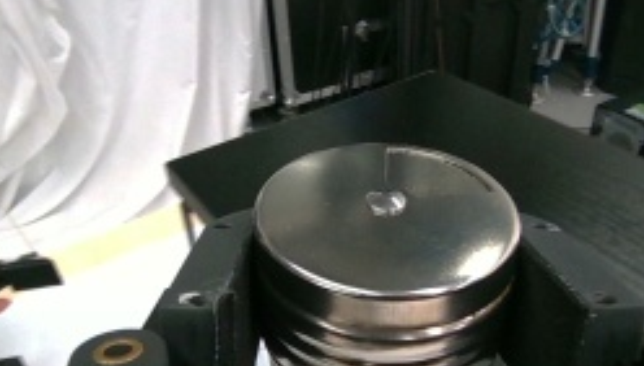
greater camera distance (pixel (499, 42), pixel (559, 185)): pixel (499, 42)
pixel (357, 63) vs pixel (512, 157) depth delta: 1.92 metres
lens-to-pixel (515, 164) distance: 0.29 metres
